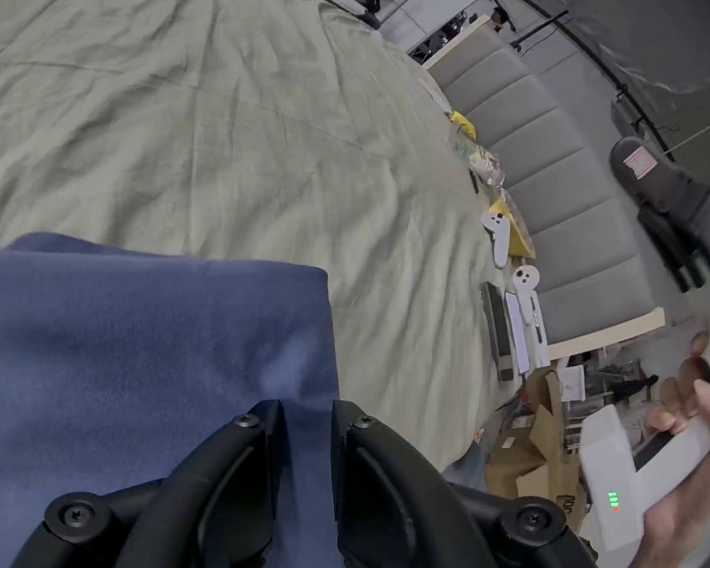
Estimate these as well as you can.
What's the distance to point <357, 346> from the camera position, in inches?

From the viewpoint of this photo, point <357, 346> is 8.5 inches away.

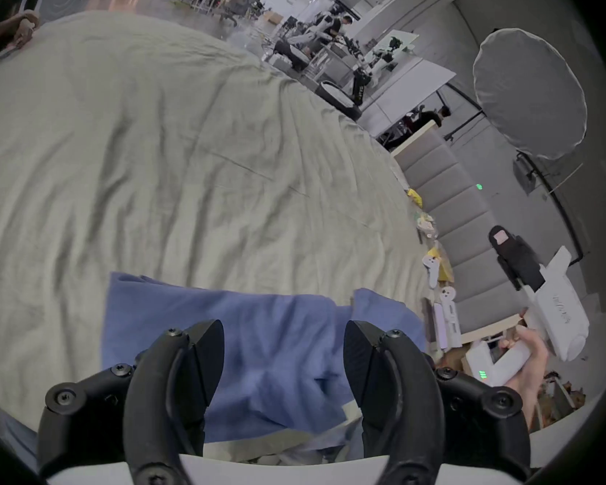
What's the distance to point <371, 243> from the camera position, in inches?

From the viewpoint of this photo, point <371, 243> is 18.3 inches away.

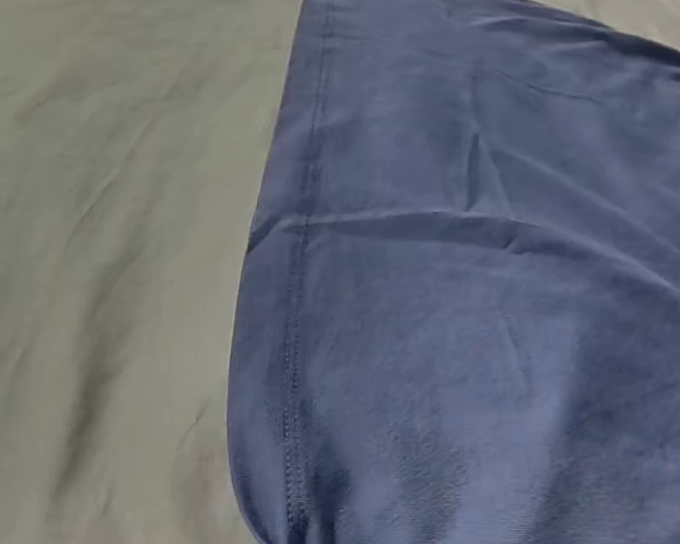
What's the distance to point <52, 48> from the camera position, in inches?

From the viewpoint of this photo, point <52, 48> is 10.3 inches away.

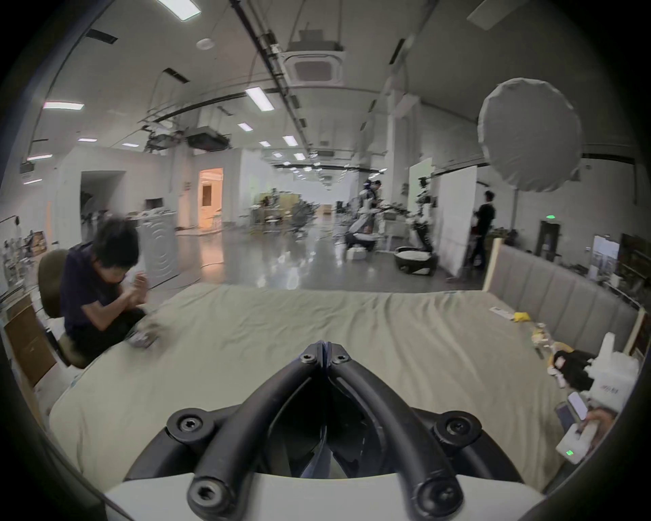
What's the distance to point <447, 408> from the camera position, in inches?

From the viewpoint of this photo, point <447, 408> is 13.8 inches away.

